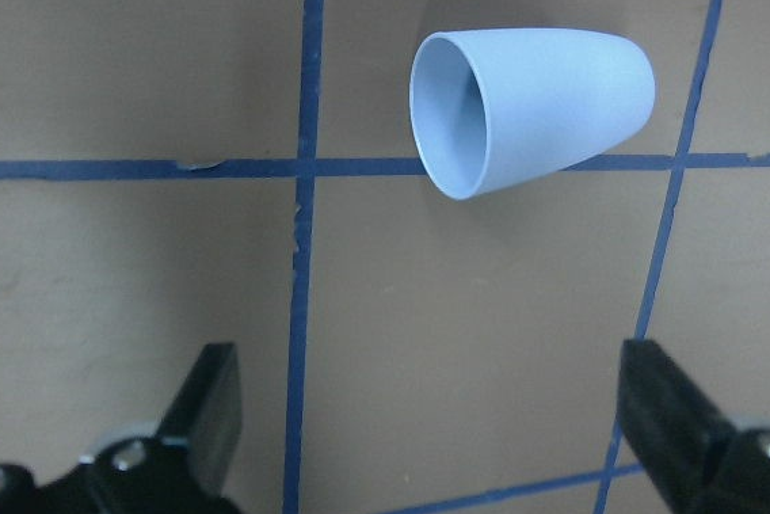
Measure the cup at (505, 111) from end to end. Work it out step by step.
Actual span ≈ 11.9 cm
Opposite edges: (411, 117), (652, 104)
Apparent span = sqrt((652 - 411)^2 + (117 - 104)^2) = 241 px
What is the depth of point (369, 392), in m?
0.386
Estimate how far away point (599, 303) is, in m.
0.418
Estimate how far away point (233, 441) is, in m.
0.140
